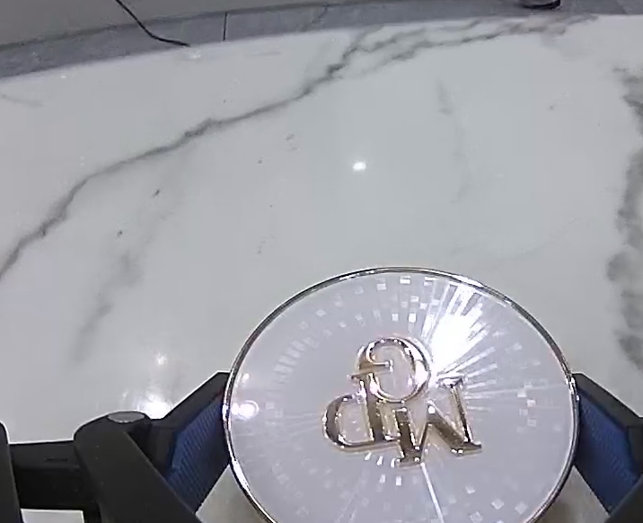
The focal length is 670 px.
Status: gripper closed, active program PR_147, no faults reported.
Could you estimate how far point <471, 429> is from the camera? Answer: 4.9 inches
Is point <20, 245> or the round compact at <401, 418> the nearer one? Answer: the round compact at <401, 418>
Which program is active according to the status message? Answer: PR_147
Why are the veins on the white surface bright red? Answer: They aren't red; they're grey.
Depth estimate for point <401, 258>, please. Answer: 8.7 inches
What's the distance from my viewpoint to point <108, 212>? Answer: 9.6 inches
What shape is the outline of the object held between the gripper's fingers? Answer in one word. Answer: Round
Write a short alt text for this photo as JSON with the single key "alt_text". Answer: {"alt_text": "A pale, shiny disc-like object with raised metallic lettering, held by a gripper over a white marble-look surface with grey veins."}
